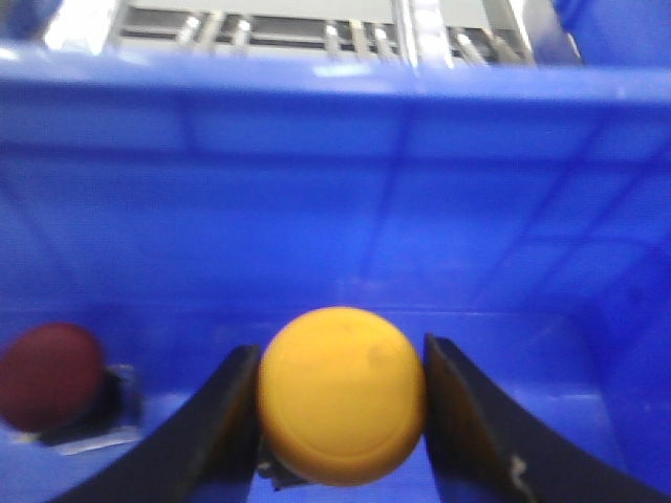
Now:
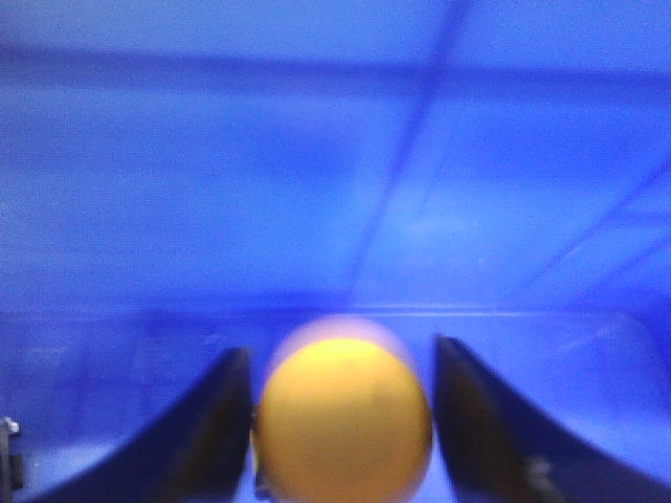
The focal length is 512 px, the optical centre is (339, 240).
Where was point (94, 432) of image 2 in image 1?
[187, 384]
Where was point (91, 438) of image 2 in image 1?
[185, 388]
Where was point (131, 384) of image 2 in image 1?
[210, 353]
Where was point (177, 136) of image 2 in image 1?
[259, 191]
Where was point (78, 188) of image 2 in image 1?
[201, 219]
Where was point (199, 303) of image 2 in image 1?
[257, 298]
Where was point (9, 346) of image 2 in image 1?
[131, 327]
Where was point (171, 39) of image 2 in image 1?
[263, 148]
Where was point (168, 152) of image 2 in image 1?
[253, 200]
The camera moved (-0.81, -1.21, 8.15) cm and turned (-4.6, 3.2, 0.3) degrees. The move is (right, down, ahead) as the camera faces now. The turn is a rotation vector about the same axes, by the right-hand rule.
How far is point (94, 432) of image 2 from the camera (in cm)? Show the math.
Match in image 1: (187, 384)
Lens distortion: small
With the camera's turn undone = (187, 384) rotated by (4.6, -3.2, -0.3) degrees = (159, 344)
Parallax in y = 344 - 432 = -88 px
Pixels from centre = 344 - 240 = 104 px
Depth = (focal length * move down - pixels from centre * move ahead) / parallax = (512 * (-1.21) - 104 * 8.15) / (-88) = (-619.52 - 847.6) / (-88) = -1467.12 / (-88) = 16.7 cm
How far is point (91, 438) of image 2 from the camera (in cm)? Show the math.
Match in image 1: (185, 388)
Lens distortion: small
With the camera's turn undone = (185, 388) rotated by (4.6, -3.2, -0.3) degrees = (157, 348)
Parallax in y = 348 - 438 = -90 px
Pixels from centre = 348 - 240 = 108 px
Depth = (focal length * move down - pixels from centre * move ahead) / parallax = (512 * (-1.21) - 108 * 8.15) / (-90) = (-619.52 - 880.2) / (-90) = -1499.72 / (-90) = 16.7 cm
